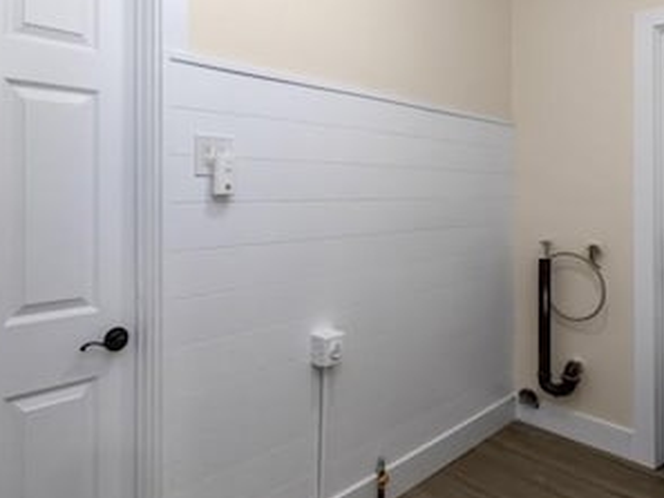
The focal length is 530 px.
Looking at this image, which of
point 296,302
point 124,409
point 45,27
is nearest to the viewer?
point 45,27

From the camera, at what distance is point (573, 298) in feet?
9.26

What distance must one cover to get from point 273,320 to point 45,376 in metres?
0.68

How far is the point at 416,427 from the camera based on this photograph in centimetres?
247

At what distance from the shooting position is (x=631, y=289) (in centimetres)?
260

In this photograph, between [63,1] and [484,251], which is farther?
[484,251]

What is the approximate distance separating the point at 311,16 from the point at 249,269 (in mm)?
923

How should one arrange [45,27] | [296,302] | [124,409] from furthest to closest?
[296,302], [124,409], [45,27]

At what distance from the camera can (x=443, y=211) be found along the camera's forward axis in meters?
2.51

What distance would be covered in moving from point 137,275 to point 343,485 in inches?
45.8

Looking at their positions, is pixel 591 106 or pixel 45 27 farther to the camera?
pixel 591 106

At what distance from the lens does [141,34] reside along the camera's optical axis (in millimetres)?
1453

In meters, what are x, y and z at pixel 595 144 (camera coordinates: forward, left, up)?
(2.65, -1.31, 0.54)

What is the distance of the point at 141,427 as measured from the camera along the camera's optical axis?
62.9 inches

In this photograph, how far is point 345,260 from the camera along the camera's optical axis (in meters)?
2.05

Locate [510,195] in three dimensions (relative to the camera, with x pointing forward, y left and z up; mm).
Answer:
(2972, -989, 321)

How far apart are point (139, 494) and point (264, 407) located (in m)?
0.43

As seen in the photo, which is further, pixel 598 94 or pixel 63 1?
pixel 598 94

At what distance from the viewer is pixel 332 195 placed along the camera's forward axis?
77.0 inches

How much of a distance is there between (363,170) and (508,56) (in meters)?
1.42

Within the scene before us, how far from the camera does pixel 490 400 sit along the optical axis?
2939mm

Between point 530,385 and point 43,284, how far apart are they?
8.33 ft

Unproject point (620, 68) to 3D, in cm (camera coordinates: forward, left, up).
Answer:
(252, -139, 89)
